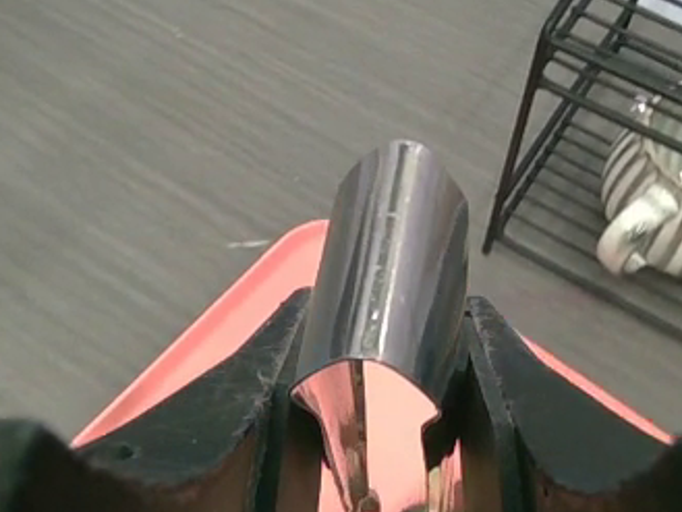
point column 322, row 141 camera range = 50.2 cm
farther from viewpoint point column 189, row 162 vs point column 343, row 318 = point column 189, row 162
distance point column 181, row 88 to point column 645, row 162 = 29.4 cm
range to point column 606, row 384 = 41.8 cm
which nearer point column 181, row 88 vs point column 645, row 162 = point column 645, row 162
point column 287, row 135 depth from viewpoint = 50.6 cm
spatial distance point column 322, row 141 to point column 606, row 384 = 22.0 cm
